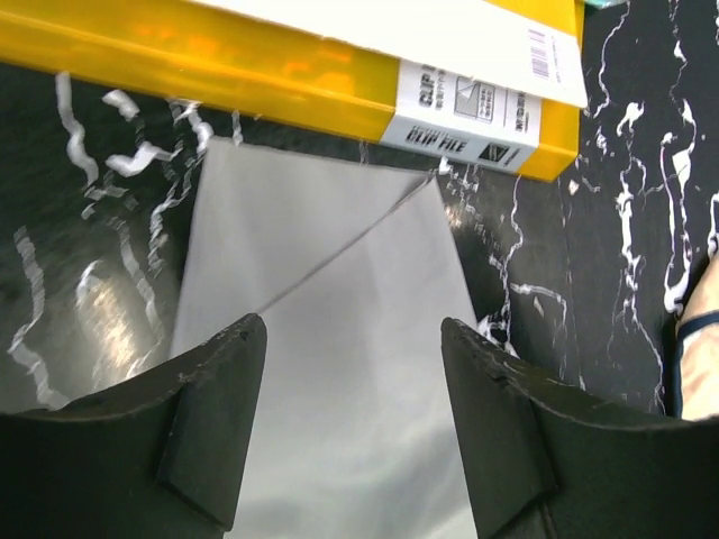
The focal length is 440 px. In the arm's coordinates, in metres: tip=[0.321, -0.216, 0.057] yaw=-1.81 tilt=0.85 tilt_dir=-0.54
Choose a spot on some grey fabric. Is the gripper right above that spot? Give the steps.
Grey fabric: at (335, 249)
Where the gripper would land: (324, 311)
Offset right in the image ~ 0.005 m
Offset up in the image ~ 0.027 m
Image right, in the arm's axes = (cos(yaw), sin(yaw)) = (cos(-1.81), sin(-1.81)) = (-0.237, -0.972)
Image up, in the arm's axes = (-sin(yaw), cos(yaw)) = (0.972, -0.237)
Move = offset right * image right + offset up * image up = 0.005 * (-0.237, -0.972) + 0.027 * (0.972, -0.237) = (0.025, -0.011) m
Goal = tip + move = (0.321, -0.216) + (0.025, -0.011) = (0.346, -0.227) m
Length of the move = sqrt(0.025**2 + (-0.011)**2) = 0.027 m
Lined up (within 0.02 m)? 0.027 >= 0.02, so no
